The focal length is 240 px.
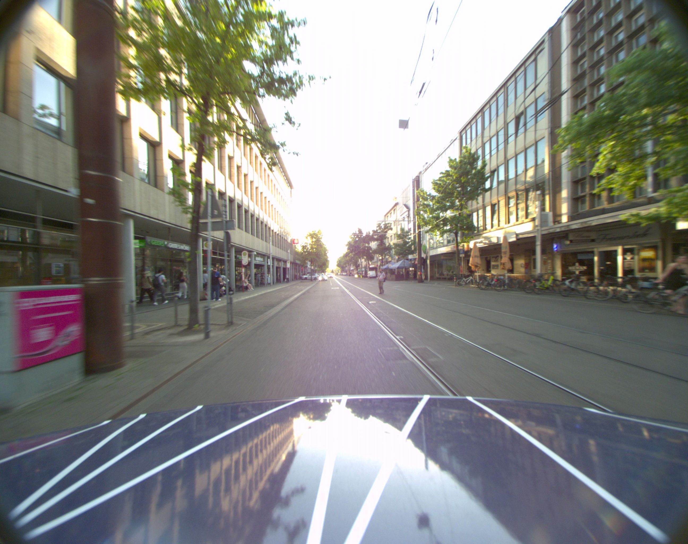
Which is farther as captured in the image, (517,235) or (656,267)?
(517,235)

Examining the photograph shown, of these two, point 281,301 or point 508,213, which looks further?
point 508,213

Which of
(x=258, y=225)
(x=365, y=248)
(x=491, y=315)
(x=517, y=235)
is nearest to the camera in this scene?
(x=491, y=315)

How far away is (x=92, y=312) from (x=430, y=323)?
303 inches

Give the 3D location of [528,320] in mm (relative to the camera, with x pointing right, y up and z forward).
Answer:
(5899, -1467, 7799)

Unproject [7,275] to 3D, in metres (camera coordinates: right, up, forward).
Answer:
(-12.46, -0.02, 8.91)

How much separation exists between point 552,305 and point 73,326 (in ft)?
45.6

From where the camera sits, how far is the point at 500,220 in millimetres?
23833

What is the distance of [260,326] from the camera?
7903mm

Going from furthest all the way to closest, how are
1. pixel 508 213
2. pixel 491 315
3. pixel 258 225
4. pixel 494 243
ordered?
1. pixel 258 225
2. pixel 508 213
3. pixel 494 243
4. pixel 491 315

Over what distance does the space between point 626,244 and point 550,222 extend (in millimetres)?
3910

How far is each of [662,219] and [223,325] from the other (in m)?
14.1

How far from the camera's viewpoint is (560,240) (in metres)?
15.8

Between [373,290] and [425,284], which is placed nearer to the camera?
[373,290]

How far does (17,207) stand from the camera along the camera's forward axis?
7606 millimetres

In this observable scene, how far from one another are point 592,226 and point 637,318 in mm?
6458

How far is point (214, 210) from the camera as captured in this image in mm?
5777

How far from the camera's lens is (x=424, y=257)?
32.1 meters

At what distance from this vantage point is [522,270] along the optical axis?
19188 mm

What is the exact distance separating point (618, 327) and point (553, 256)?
496 inches

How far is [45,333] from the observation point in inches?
123

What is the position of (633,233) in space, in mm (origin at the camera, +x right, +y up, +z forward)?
(14579, 2089, 12202)

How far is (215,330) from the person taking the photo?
7425 mm
